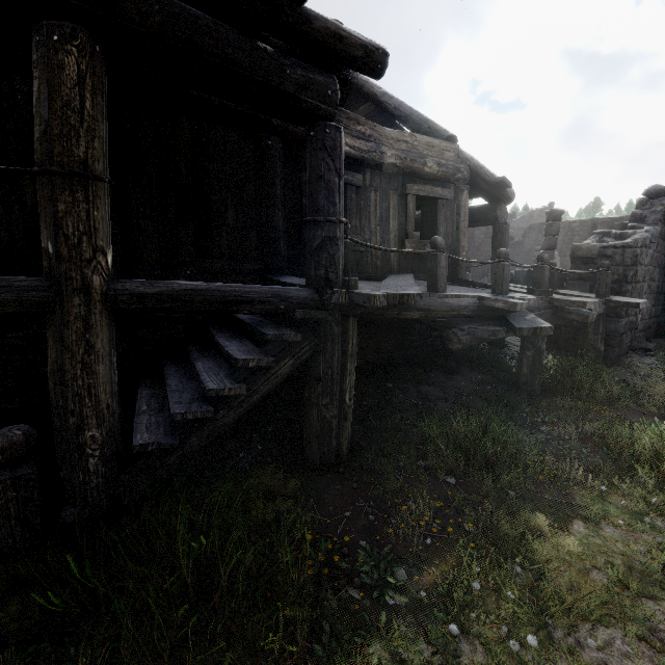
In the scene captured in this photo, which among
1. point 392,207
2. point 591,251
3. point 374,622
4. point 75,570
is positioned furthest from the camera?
point 591,251

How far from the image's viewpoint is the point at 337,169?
11.9 ft

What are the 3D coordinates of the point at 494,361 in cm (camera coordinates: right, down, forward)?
(405, 72, 833)

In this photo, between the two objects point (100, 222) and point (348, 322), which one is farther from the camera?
point (348, 322)

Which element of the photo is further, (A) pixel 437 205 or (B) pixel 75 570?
(A) pixel 437 205

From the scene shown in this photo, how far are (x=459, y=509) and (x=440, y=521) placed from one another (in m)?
0.44

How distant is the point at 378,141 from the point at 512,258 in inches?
1552

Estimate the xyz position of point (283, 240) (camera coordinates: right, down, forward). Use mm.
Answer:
(-833, -1552, 5613)

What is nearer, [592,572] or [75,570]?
[75,570]

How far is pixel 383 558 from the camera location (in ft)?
9.34

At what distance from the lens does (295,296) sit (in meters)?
3.54

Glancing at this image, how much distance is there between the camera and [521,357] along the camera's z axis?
667 cm

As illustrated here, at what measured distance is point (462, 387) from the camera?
6.85 meters

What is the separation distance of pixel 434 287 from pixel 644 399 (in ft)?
16.6

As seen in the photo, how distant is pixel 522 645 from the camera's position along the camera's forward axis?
2.13 meters

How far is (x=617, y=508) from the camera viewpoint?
3404 millimetres

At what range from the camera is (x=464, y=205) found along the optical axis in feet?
25.4

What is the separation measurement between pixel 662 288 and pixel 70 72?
625 inches

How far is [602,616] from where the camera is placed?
7.54ft

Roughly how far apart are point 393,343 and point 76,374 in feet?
19.3

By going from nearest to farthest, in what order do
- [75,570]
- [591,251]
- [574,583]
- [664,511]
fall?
[75,570], [574,583], [664,511], [591,251]

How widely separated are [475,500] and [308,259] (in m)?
3.16

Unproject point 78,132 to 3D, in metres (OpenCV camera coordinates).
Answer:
(-1.88, -1.48, 2.46)
